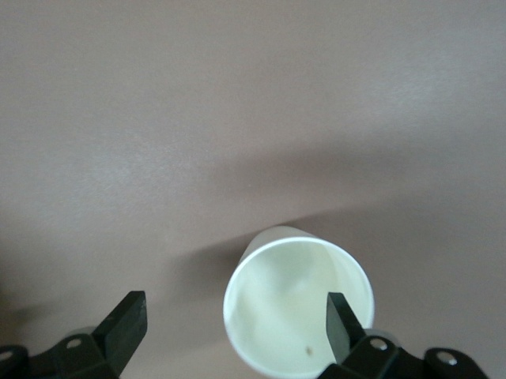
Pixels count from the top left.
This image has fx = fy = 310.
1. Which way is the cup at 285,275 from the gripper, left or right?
Right, I think.
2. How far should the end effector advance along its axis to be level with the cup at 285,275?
About 7.0 cm along the axis.
